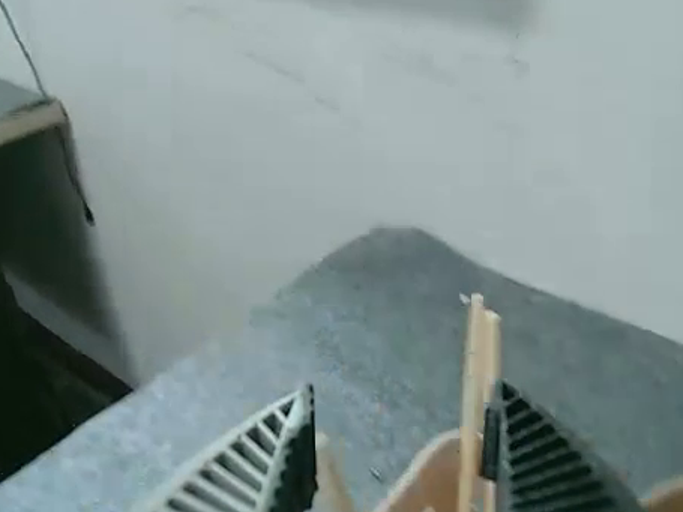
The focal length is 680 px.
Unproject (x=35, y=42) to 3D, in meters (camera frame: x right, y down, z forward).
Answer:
(-0.411, -0.286, 0.960)

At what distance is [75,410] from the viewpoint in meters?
1.416

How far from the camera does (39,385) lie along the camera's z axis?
4.199 ft

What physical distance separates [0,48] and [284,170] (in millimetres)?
603

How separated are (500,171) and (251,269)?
409 mm

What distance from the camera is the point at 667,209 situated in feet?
1.484

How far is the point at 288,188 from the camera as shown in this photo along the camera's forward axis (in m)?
0.724

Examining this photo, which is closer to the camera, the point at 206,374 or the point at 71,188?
the point at 206,374

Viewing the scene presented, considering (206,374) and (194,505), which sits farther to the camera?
(206,374)

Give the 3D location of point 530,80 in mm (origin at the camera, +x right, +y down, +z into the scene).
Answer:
(134, -124, 478)

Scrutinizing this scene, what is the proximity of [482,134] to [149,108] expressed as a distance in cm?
47.1

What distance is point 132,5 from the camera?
767mm

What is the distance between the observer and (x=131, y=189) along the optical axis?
3.185ft

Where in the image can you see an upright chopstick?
[470,428]

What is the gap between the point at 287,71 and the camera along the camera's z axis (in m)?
0.644

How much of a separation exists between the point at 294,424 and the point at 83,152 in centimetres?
99.1

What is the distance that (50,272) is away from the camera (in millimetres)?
1348

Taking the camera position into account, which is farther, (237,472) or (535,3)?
(535,3)
